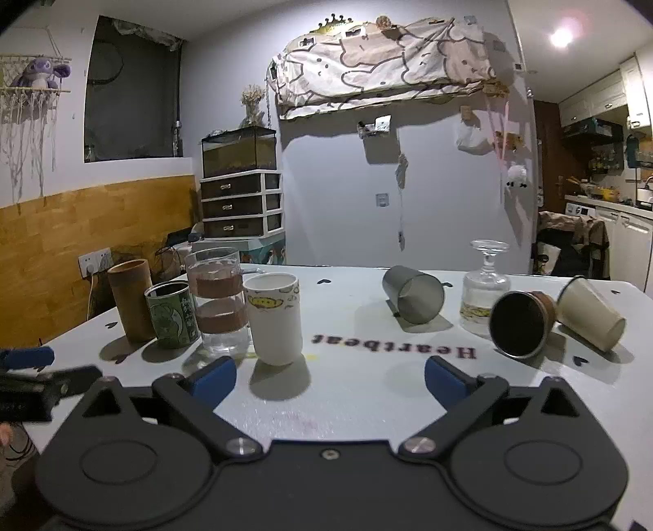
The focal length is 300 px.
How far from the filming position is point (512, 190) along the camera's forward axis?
100.6 centimetres

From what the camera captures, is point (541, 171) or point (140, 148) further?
point (541, 171)

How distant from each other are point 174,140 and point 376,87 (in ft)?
3.56

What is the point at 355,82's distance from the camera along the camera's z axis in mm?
1035

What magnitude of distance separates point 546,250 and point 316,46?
1334mm

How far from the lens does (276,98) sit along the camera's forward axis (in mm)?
1170

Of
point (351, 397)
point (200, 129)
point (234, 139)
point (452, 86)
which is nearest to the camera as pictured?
point (351, 397)

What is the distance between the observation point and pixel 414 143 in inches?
42.80

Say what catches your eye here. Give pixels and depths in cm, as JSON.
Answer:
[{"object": "table", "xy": [367, 375], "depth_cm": 31.8}]

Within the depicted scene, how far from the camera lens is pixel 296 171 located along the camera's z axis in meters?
1.28

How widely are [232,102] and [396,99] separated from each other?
0.80 metres

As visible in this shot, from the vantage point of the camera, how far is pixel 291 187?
4.305 ft

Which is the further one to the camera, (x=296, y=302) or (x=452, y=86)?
(x=452, y=86)

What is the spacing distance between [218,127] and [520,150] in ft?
4.55

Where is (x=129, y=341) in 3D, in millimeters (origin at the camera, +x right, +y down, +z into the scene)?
(-323, 92, 398)

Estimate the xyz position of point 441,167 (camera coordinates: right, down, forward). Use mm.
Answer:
(428, -458, 1084)

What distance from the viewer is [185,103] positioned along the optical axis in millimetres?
1323

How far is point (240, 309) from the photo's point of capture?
1.248 feet
